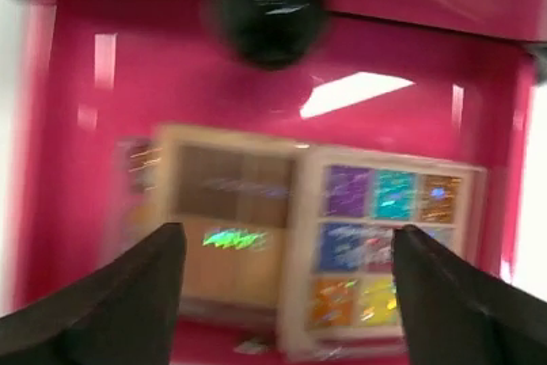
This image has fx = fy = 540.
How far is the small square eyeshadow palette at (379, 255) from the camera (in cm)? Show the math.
Physical span ≈ 6.5 cm
Edges: (369, 339), (393, 154)
Span in the image = sqrt((393 - 369)^2 + (339 - 154)^2) = 187 px
Depth = focal length * physical span / span in the image = 540 * 6.5 / 187 = 18.8 cm
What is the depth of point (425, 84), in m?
0.205
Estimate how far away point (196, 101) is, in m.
0.206
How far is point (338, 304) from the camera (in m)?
0.185
